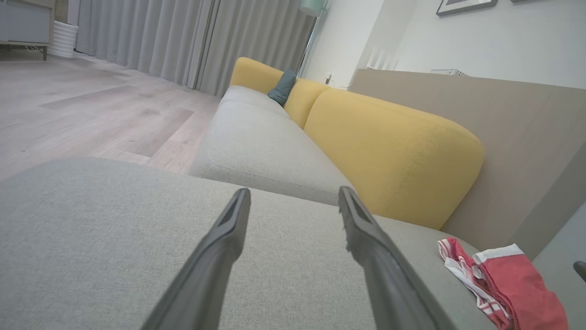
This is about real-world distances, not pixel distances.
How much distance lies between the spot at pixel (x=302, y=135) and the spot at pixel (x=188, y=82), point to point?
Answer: 2.88 m
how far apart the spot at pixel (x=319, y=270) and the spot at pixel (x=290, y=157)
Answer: 0.51 m
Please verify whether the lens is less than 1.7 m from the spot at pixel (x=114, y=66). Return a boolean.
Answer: False
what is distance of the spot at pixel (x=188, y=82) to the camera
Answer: 3.30 m
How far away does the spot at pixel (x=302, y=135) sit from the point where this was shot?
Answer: 1.22 m
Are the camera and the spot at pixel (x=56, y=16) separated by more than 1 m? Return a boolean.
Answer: True
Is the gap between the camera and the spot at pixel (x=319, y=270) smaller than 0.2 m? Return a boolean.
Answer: False
